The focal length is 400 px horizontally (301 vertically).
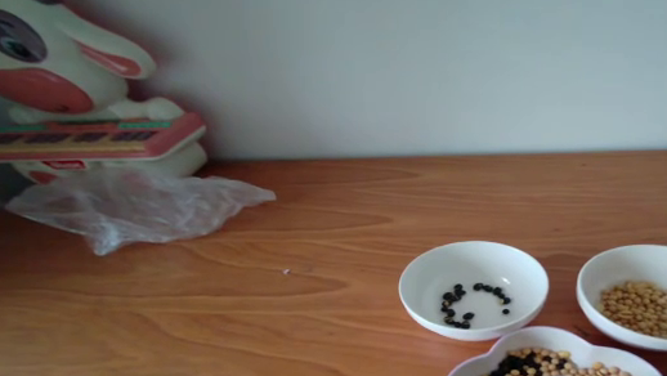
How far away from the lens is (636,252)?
265 millimetres

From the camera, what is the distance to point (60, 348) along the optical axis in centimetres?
41.0

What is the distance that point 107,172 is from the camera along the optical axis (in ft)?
2.05

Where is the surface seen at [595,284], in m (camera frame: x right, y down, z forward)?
(0.212, 0.098, 0.277)

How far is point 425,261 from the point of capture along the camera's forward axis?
1.051 ft

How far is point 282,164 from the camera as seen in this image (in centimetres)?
68.4

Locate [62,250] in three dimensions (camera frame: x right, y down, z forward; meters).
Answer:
(-0.324, 0.114, 0.597)

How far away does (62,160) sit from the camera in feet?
2.10

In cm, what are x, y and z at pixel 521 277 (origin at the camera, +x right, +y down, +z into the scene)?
(14.9, 9.2, 29.0)

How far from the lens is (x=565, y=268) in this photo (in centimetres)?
32.9

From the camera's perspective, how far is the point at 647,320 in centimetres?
24.1

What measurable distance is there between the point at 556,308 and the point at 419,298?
12.2 cm

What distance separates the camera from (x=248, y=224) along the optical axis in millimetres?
540
